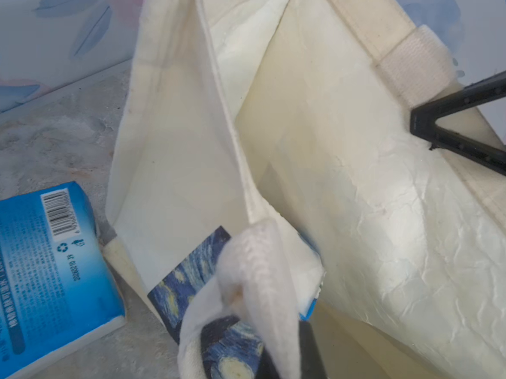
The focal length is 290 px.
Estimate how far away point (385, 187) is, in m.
0.20
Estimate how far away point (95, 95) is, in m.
0.38
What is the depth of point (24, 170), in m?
0.32
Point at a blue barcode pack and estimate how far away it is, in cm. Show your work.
Location: (40, 287)
Edge pixels: (12, 197), (55, 360)
Size in the image = sqrt((55 - 12)**2 + (360 - 197)**2) = 169 px
Actual size ~ 13.2 cm
Depth = focal length * actual size / size in the image = 290 * 13.2 / 169 = 22.7 cm
